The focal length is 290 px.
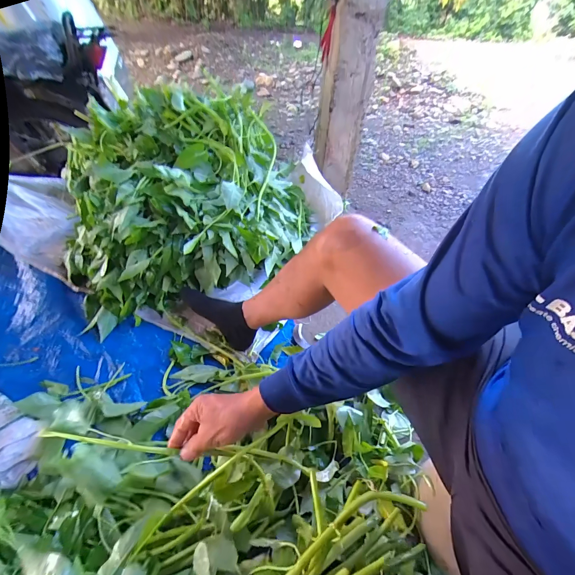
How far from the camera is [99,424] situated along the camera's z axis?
2.134 ft

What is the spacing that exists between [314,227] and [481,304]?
37.49 inches

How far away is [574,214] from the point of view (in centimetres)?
16.8

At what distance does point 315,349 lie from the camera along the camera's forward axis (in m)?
0.40

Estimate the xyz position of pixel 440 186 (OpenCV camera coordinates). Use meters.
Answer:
(1.160, -0.767, 2.223)

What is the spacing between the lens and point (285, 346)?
79.8cm

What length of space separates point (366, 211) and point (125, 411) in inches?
63.66

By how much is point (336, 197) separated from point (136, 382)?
907 millimetres

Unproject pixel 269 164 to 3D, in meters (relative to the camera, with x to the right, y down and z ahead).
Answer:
(-0.063, -0.421, 1.003)

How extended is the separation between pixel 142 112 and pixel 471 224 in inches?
40.26

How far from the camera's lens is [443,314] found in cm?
27.9

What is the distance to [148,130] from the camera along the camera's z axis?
34.92 inches

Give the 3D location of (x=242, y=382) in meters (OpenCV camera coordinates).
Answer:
(-0.111, 0.234, 0.725)

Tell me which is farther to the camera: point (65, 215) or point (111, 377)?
point (65, 215)

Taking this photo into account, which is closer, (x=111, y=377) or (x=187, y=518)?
(x=187, y=518)

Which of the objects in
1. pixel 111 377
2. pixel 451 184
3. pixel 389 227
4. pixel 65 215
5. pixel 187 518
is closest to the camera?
pixel 187 518

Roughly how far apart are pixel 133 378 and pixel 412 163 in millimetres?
2656

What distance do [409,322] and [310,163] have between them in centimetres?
87.0

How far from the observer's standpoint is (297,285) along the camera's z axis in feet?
1.93

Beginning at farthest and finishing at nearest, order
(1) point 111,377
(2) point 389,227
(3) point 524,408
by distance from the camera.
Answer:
(2) point 389,227, (1) point 111,377, (3) point 524,408

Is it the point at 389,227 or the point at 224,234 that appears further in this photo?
the point at 389,227

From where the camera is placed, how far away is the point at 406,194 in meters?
2.09

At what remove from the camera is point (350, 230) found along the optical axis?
1.529 feet
